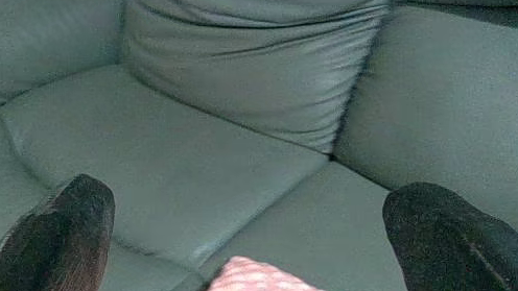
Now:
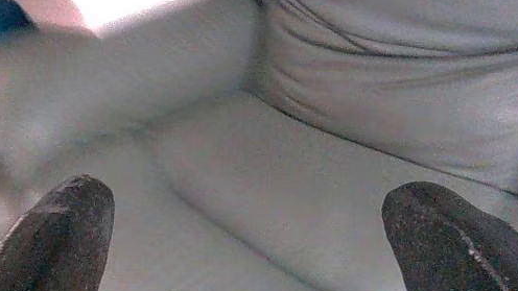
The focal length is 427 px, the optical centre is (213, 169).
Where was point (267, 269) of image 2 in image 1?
hidden
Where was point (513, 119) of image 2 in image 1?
[325, 86]
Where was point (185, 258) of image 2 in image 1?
[8, 225]
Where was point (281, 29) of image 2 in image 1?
[136, 0]
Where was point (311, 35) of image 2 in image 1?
[159, 6]
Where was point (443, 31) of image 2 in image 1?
[261, 2]
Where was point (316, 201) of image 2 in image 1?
[146, 167]
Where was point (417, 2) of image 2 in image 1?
out of view
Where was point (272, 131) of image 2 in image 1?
[128, 102]
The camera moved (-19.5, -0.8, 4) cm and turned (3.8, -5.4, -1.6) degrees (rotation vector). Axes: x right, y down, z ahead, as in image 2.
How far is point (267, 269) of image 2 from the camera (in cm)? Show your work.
Match in image 1: hidden, so can't triangulate
Estimated depth ≈ 55.6 cm
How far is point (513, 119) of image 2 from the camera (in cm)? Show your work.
Match in image 1: (325, 86)
Lens distortion: small
Without the rotation = (325, 86) rotated by (-3.8, 5.4, 1.6) degrees = (370, 117)
Shift in x = 370 - 513 = -143 px
Pixels from centre = 370 - 213 = 157 px
Depth = (focal length * move right - pixels from centre * move ahead) / shift = (427 * (-19.5) - 157 * 4) / (-143) = (-8326.5 - 628) / (-143) = -8954.5 / (-143) = 62.6 cm
